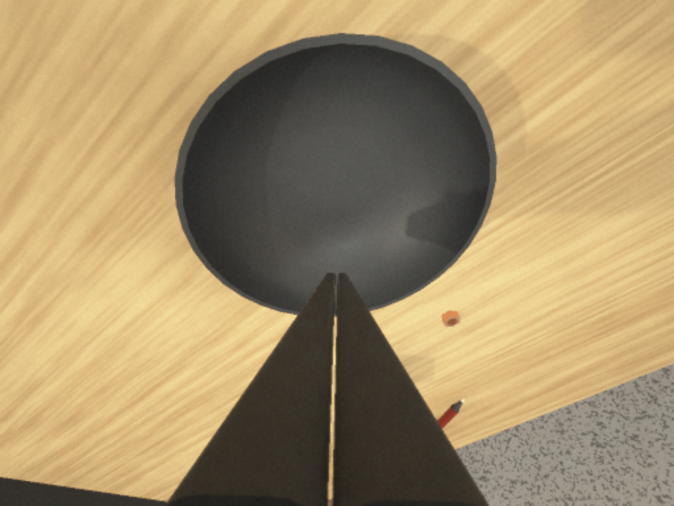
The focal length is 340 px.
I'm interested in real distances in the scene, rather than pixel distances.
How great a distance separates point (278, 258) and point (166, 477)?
416 millimetres

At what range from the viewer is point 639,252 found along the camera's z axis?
26.4 cm

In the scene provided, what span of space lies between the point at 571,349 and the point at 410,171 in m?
0.29

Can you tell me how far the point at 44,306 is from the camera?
22.8cm

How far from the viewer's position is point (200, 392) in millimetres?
319

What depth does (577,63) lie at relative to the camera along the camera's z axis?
168mm

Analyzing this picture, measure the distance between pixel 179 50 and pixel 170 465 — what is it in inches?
18.24

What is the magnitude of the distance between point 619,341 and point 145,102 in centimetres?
45.6

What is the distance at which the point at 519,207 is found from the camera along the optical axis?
0.727 ft

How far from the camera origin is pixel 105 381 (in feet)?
0.95

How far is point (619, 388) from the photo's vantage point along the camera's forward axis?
0.60 metres

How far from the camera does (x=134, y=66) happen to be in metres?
0.15

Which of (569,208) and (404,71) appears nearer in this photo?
(404,71)

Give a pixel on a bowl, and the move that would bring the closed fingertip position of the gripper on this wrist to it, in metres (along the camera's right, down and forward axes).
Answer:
(336,171), offset (0.000, -0.059, 0.037)

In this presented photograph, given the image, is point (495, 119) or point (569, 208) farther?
point (569, 208)

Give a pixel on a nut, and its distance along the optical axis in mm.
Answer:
[450, 318], 279 mm

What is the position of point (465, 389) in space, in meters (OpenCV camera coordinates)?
(0.143, 0.152, 0.378)

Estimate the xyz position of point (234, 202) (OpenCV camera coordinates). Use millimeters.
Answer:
(-54, -27, 180)

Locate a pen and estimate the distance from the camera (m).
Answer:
(450, 414), 0.396 m

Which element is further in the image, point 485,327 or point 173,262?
point 485,327
